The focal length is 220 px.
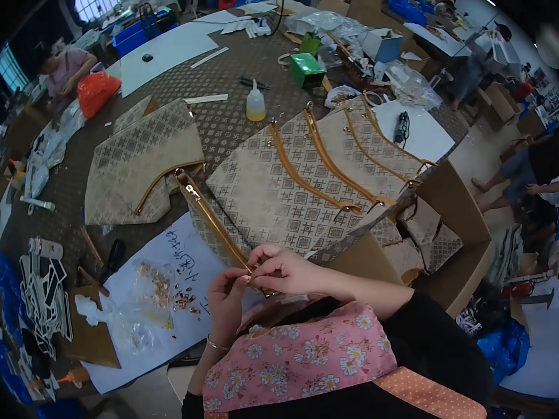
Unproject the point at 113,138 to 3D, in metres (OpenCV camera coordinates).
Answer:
(-0.430, -0.185, 0.409)

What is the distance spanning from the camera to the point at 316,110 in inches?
29.90

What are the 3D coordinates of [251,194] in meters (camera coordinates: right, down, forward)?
(-0.069, -0.037, 0.525)

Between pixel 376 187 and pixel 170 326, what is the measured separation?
2.329 ft

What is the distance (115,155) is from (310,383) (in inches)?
25.28

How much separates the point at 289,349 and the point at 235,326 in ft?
0.44

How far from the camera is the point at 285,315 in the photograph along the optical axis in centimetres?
37.1

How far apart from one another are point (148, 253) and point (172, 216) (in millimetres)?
146

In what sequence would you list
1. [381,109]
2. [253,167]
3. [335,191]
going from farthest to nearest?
[381,109], [253,167], [335,191]

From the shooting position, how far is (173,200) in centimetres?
61.9

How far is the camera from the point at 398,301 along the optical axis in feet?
1.01

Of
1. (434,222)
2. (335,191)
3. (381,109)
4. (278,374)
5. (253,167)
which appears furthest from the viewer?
(434,222)

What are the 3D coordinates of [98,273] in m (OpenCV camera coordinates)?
(-0.657, 0.225, 0.542)

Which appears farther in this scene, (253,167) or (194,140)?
(194,140)

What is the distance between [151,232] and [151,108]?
41.9 cm

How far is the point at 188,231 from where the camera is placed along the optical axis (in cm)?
60.2

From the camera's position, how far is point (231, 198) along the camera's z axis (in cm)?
52.4

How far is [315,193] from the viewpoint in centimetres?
48.4

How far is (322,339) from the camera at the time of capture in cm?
21.2

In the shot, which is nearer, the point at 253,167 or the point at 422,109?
the point at 253,167

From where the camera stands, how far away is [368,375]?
156mm

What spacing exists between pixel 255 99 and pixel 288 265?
55.0 centimetres

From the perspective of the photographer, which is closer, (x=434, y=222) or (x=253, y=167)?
(x=253, y=167)
